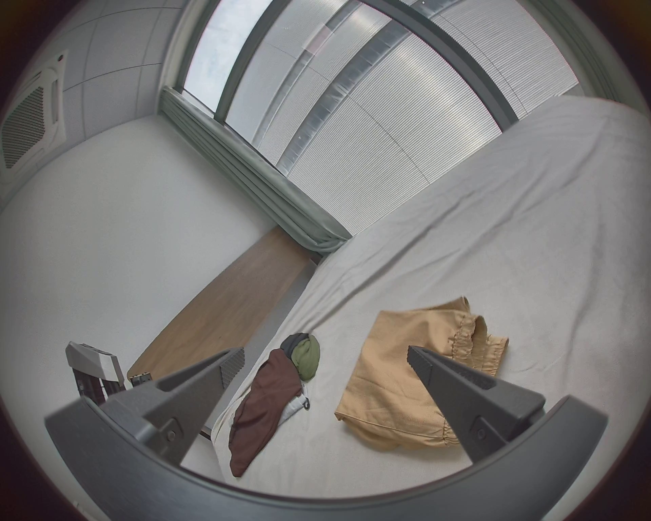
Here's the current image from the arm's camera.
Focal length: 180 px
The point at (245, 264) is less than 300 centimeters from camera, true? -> yes
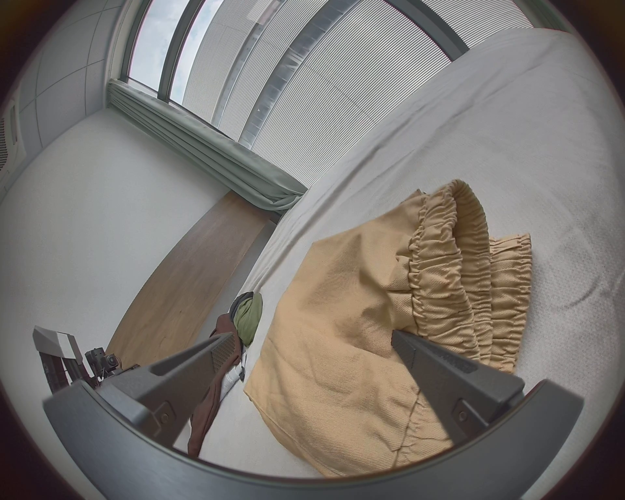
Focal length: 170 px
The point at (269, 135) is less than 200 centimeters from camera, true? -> yes
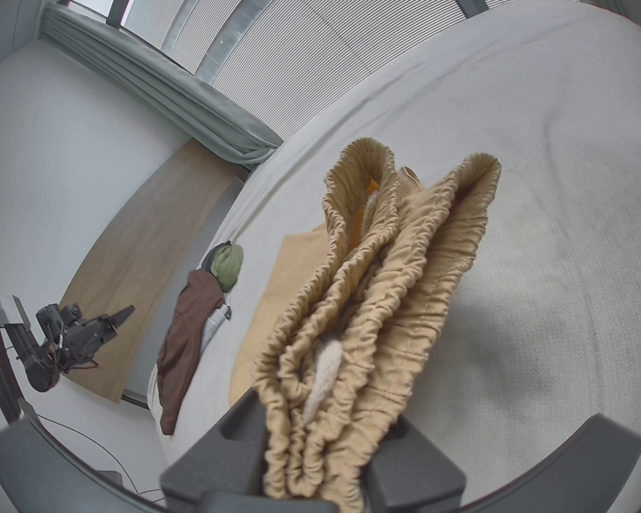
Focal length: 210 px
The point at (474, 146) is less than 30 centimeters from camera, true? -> yes
